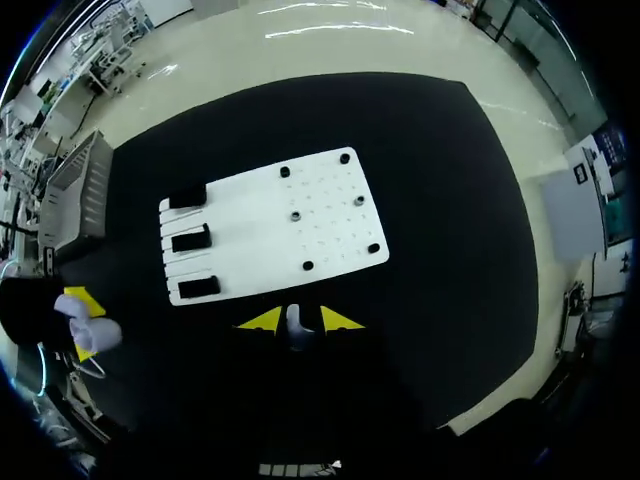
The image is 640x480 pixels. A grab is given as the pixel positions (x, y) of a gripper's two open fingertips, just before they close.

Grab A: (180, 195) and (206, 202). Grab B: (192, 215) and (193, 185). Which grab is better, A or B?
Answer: B

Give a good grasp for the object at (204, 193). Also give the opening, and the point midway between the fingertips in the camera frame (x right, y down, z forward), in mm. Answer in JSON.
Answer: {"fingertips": [[192, 220], [195, 180]], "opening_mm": 57, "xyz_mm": [-154, -46, 254]}

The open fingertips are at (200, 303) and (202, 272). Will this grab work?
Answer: Yes

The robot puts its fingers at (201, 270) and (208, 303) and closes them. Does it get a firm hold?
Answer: Yes

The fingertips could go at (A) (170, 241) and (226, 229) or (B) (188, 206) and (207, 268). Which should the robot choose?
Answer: A

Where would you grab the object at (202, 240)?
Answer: [[195, 226], [199, 258]]

